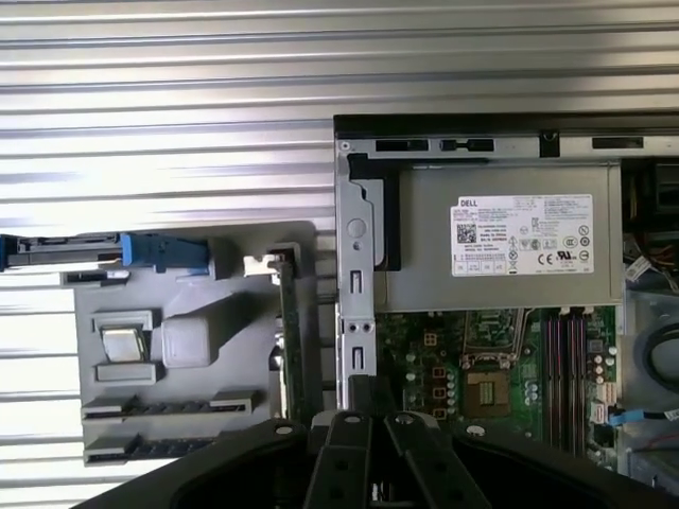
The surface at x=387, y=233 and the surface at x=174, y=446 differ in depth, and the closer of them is the surface at x=387, y=233.
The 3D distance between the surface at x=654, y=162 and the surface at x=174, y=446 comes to 40.7 cm.
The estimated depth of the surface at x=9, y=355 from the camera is 37.8 cm.
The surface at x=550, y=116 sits 21.7 cm from the camera.
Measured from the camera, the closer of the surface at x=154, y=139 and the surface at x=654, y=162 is the surface at x=654, y=162.
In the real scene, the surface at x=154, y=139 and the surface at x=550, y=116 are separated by 32.2 cm, point to point.
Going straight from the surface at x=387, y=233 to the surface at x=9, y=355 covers 38.0 cm.
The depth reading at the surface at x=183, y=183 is 37.7 cm.
